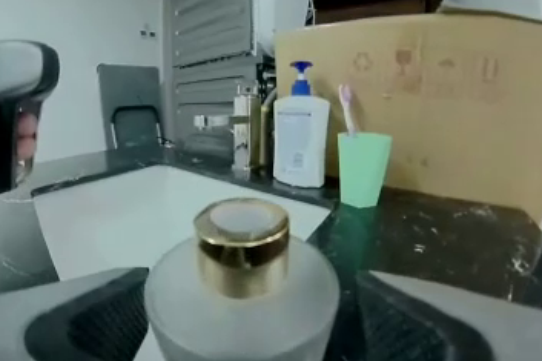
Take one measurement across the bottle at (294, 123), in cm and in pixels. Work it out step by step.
Physical size: about 8.4 cm
Endpoints: (275, 122), (327, 125)
Size in pixels = sqrt((327 - 275)^2 + (125 - 122)^2) = 52 px
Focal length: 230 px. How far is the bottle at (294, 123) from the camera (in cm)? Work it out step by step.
Distance = focal length * physical size / size in pixels = 230 * 8.4 / 52 = 37.2 cm
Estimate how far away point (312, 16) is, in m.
1.059
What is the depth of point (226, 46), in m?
0.867
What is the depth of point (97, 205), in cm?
34.2
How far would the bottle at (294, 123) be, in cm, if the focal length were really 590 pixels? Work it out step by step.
Distance = focal length * physical size / size in pixels = 590 * 8.4 / 52 = 95.3 cm
